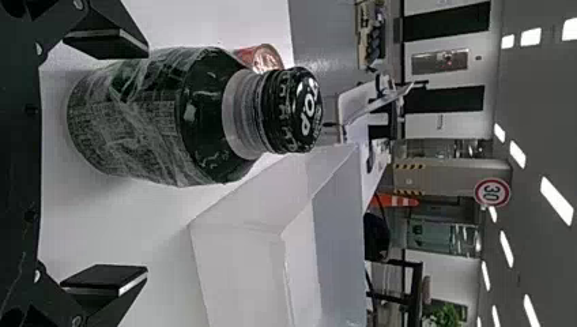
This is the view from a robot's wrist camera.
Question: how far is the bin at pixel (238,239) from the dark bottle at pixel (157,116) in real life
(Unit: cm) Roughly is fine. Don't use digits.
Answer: Twelve centimetres

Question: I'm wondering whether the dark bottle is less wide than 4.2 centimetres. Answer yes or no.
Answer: No

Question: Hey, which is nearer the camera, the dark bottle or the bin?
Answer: The dark bottle

